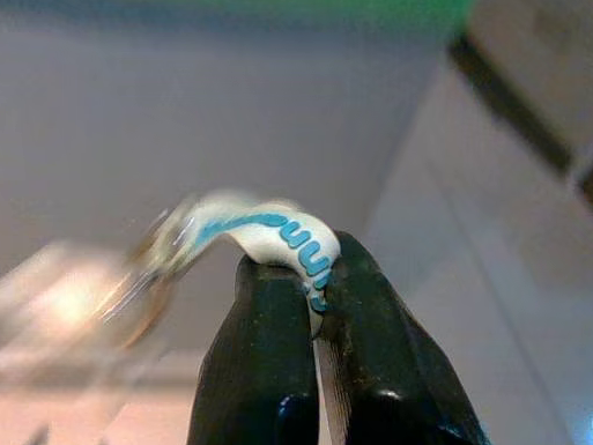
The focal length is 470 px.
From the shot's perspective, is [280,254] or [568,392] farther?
[568,392]

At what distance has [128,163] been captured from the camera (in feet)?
1.34

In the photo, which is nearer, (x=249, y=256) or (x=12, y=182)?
(x=249, y=256)

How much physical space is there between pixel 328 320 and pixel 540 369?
0.99m

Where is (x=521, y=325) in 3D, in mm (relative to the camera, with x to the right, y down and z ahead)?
(452, 208, 965)

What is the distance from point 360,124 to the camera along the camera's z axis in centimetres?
40.3

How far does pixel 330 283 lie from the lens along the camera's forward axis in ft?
0.25

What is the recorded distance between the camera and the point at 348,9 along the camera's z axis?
33.2 centimetres

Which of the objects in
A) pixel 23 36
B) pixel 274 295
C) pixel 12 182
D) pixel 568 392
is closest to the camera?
pixel 274 295

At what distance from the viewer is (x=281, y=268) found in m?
0.08

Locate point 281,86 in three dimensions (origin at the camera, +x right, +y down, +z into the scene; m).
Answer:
(-0.012, -0.106, 0.369)

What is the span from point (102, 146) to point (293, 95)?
0.17m

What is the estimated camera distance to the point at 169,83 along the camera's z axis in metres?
0.36

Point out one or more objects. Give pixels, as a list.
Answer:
- keys (83,298)

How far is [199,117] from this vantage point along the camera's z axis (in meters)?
0.38

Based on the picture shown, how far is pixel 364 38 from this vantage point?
1.144ft

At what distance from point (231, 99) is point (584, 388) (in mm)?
888

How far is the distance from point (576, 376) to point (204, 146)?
0.87 m
